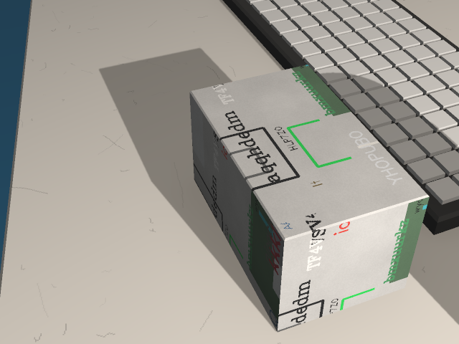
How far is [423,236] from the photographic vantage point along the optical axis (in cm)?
37.6

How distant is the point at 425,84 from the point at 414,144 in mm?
70

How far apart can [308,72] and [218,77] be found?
0.133 m

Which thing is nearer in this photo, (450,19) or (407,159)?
(407,159)

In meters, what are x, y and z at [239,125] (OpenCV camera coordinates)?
(0.005, -0.025, 0.343)

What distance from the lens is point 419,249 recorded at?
368 mm

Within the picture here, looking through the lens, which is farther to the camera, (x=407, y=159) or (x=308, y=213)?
(x=407, y=159)

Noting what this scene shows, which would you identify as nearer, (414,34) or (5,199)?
(414,34)

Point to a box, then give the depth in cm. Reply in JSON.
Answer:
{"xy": [303, 194], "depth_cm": 30.3}

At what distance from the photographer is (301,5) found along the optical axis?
557mm

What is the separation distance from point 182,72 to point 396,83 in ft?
0.527

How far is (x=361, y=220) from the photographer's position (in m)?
0.294

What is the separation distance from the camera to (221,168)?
345 mm

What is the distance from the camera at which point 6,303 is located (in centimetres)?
34.1

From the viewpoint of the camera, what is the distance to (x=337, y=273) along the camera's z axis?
0.313 metres

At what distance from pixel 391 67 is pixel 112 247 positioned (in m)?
0.247

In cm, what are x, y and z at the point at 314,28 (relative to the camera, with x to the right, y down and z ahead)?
(6.8, -11.4, 52.3)

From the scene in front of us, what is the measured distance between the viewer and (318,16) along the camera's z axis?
538 millimetres
